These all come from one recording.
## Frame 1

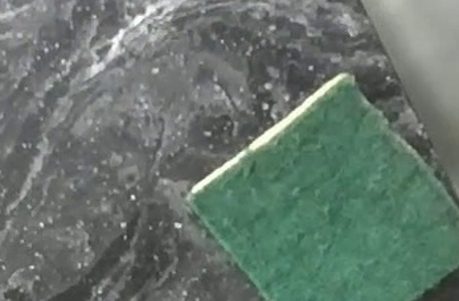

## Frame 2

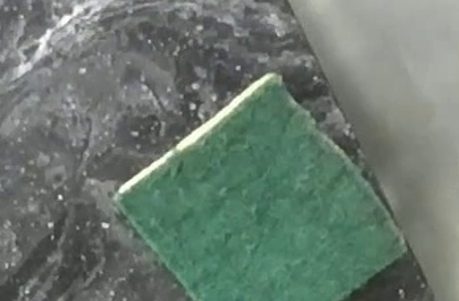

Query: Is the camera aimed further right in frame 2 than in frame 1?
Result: yes
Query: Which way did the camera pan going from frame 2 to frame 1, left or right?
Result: left
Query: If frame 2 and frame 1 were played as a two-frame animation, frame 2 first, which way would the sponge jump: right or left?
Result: right
